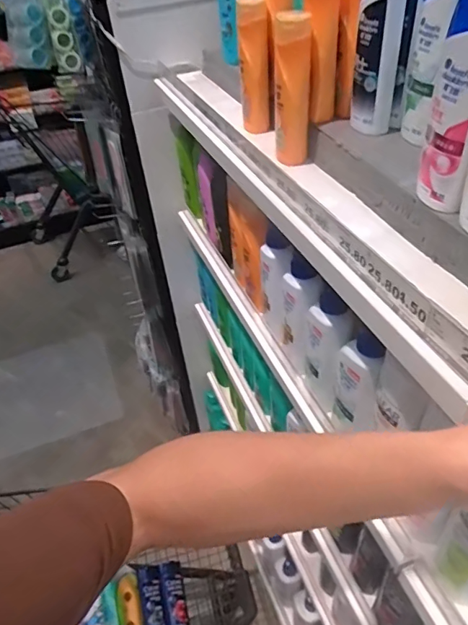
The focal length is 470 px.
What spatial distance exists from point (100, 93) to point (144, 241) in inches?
13.18

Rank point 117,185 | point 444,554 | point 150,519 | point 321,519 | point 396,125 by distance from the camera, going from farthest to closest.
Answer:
point 117,185 → point 396,125 → point 444,554 → point 150,519 → point 321,519

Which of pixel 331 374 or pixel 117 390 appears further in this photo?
pixel 117 390

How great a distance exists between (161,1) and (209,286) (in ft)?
1.917

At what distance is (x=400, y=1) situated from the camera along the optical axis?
1.586ft

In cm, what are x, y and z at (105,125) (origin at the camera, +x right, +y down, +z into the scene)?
(-26.8, -38.8, 100.1)

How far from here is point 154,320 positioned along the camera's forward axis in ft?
4.308

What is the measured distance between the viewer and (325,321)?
587mm

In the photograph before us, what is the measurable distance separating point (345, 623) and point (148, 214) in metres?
0.982

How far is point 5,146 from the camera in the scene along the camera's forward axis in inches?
88.23

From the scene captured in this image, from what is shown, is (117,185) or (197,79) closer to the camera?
(197,79)

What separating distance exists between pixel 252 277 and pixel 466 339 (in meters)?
0.493

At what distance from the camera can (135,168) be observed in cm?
104.9

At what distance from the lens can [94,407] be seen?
6.944 ft

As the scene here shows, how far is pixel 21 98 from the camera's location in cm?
223.8

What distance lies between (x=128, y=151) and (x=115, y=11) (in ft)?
0.818

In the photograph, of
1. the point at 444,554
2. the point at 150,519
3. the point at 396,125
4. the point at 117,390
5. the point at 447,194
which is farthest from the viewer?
the point at 117,390

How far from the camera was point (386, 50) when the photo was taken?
20.02 inches

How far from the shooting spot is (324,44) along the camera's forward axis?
1.799ft

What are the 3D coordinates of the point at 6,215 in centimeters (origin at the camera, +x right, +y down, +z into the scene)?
(-121.7, -51.9, 256.3)

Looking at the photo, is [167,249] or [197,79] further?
[167,249]

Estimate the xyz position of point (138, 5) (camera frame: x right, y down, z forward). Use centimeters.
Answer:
(-17.4, -56.0, 88.3)

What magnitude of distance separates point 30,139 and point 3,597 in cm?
210.6
